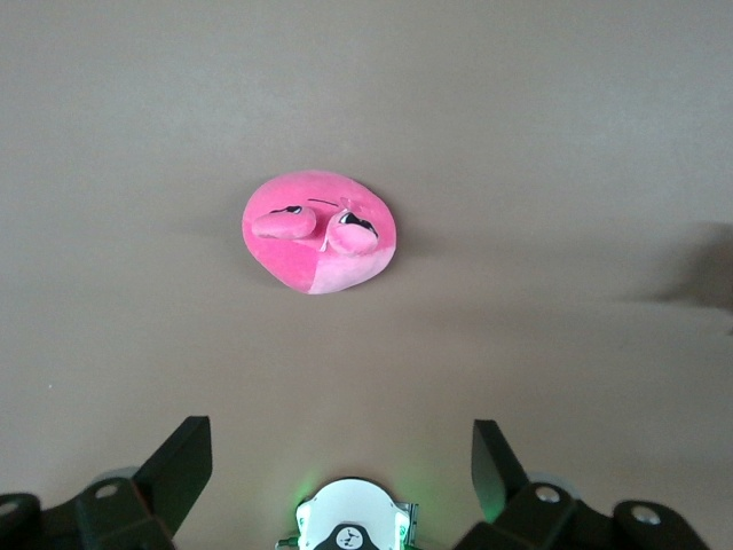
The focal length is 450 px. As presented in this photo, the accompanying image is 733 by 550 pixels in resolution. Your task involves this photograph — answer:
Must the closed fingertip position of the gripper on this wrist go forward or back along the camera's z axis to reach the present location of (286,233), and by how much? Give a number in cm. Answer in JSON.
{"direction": "forward", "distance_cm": 25.8}

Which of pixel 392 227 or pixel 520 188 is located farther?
pixel 520 188

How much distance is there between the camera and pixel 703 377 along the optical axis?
2.062 ft

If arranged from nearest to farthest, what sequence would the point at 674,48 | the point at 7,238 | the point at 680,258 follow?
the point at 674,48 → the point at 680,258 → the point at 7,238

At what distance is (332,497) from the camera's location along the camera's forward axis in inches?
27.20

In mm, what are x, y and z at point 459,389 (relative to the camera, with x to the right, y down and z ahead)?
(133, 161, 654)

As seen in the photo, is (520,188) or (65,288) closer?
(520,188)

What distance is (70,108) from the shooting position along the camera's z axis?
1.917 ft

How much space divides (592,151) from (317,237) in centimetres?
37.5

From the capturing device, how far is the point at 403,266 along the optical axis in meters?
0.614

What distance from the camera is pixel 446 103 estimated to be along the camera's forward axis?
1.835ft

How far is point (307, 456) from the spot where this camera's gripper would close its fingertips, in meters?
0.581

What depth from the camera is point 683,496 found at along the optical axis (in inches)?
26.53

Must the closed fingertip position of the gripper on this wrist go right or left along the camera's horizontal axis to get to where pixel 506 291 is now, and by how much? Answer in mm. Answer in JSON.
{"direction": "right", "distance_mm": 200}

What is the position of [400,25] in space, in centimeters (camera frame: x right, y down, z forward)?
(3.7, -31.1, 54.0)

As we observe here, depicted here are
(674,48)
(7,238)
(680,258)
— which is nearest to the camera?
(674,48)

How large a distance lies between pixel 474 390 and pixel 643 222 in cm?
32.3

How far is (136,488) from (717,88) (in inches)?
27.76

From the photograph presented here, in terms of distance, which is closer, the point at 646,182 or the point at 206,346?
the point at 646,182

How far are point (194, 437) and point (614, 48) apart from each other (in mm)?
623

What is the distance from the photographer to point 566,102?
551mm

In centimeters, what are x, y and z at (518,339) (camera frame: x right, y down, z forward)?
(21.1, 8.5, 63.1)

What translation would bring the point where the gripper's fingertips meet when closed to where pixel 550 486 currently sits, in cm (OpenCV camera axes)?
(5.4, -1.2, -5.7)

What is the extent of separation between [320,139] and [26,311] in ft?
1.682

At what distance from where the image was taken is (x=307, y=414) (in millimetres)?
678

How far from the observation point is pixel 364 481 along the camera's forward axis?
694 mm

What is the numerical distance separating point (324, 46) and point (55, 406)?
679 mm
